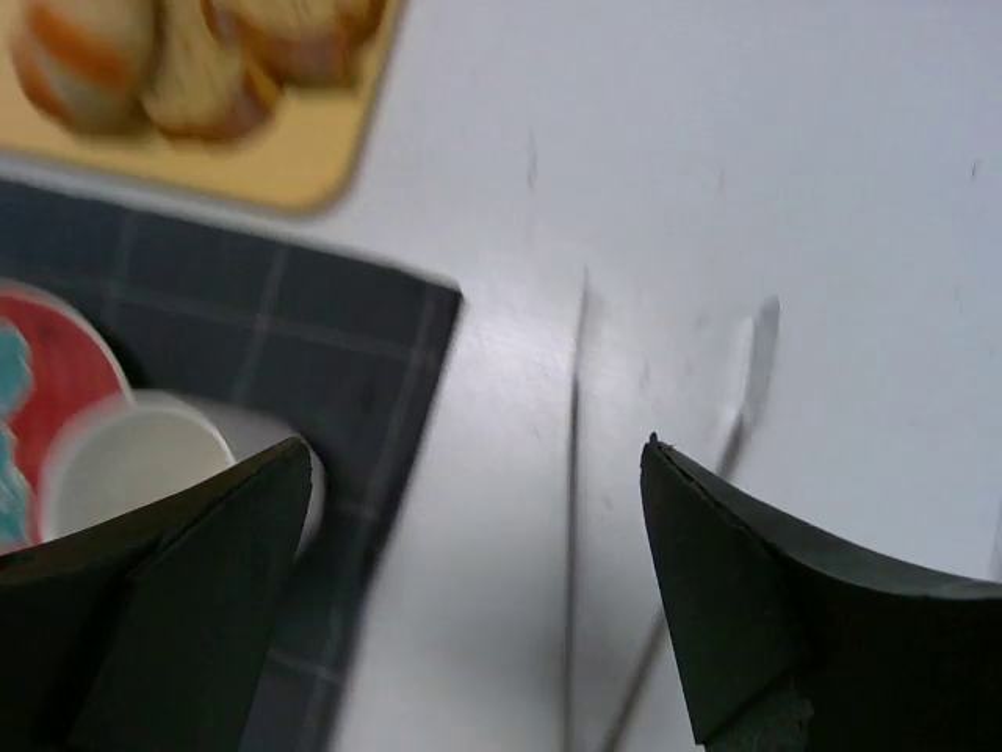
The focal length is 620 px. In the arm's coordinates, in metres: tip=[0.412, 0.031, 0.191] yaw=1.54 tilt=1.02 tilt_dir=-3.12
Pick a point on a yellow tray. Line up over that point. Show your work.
Yellow tray: pixel (293, 165)
Where the gripper would land: (523, 461)
Offset right in the picture ≈ -0.135 m
Offset up in the picture ≈ 0.172 m
Picture right, in the arm's axes = (cos(yaw), sin(yaw)) = (cos(1.54), sin(1.54)) = (0.031, 1.000)
Picture up, in the arm's axes = (-sin(yaw), cos(yaw)) = (-1.000, 0.031)
Move = offset right × picture right + offset up × picture up = -0.135 × (0.031, 1.000) + 0.172 × (-1.000, 0.031) = (-0.176, -0.130) m
Goal = tip + move = (0.412, 0.031) + (-0.176, -0.130) = (0.236, -0.099) m
Length of the move = √((-0.176)² + (-0.130)²) = 0.219 m
Lined up already (within 0.02 m)? 0.219 ≥ 0.02, so no
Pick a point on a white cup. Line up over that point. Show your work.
White cup: pixel (122, 455)
Where the gripper would land: (523, 461)
Offset right in the picture ≈ -0.151 m
Offset up in the picture ≈ 0.000 m
Picture right, in the arm's axes = (cos(yaw), sin(yaw)) = (cos(1.54), sin(1.54)) = (0.031, 1.000)
Picture up, in the arm's axes = (-sin(yaw), cos(yaw)) = (-1.000, 0.031)
Move = offset right × picture right + offset up × picture up = -0.151 × (0.031, 1.000) + 0.000 × (-1.000, 0.031) = (-0.005, -0.151) m
Goal = tip + move = (0.412, 0.031) + (-0.005, -0.151) = (0.407, -0.120) m
Length of the move = √((-0.005)² + (-0.151)²) = 0.151 m
Lined up already (within 0.02 m)? 0.151 ≥ 0.02, so no
